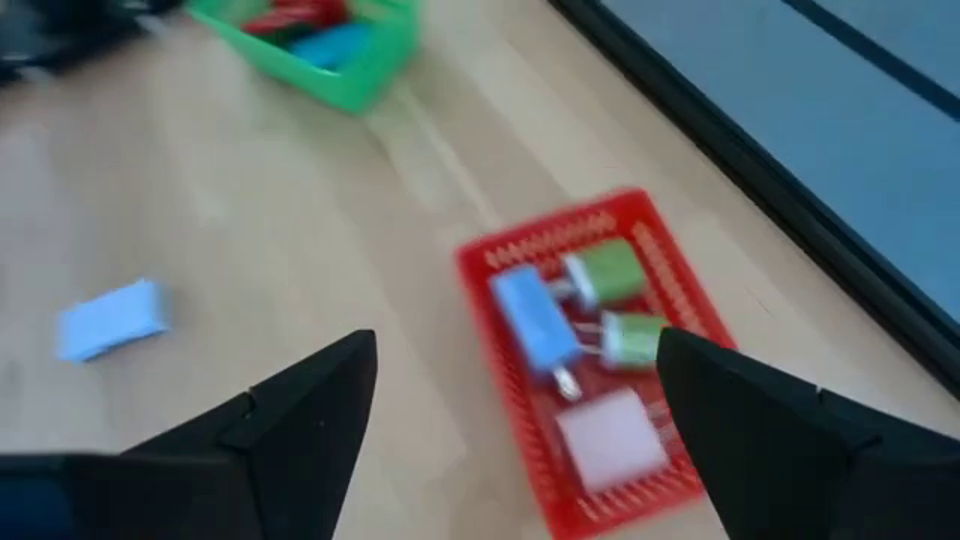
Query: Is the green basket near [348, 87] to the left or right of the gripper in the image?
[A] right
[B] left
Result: B
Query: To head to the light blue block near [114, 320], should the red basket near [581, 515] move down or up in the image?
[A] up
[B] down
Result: A
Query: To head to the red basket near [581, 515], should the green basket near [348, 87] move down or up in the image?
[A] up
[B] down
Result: B
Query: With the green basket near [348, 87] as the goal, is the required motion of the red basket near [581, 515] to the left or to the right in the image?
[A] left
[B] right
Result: A
